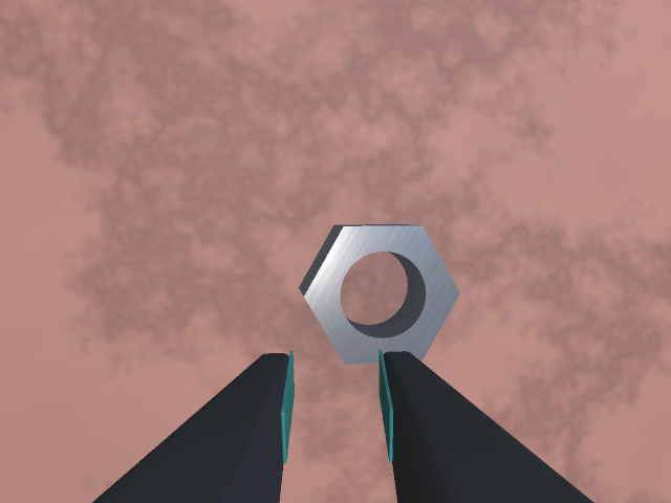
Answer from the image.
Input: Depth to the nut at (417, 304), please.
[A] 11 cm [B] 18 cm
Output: [B]
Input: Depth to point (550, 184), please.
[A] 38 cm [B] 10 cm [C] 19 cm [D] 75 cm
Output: [C]
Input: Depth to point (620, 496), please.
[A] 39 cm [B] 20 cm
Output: [B]
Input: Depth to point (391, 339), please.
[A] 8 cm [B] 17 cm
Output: [B]
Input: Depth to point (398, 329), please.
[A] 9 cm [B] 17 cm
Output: [B]
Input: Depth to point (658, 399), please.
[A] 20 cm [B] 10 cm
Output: [A]
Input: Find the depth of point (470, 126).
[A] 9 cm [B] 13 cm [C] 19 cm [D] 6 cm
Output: [C]
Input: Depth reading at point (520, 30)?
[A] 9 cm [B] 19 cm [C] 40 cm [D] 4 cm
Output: [B]
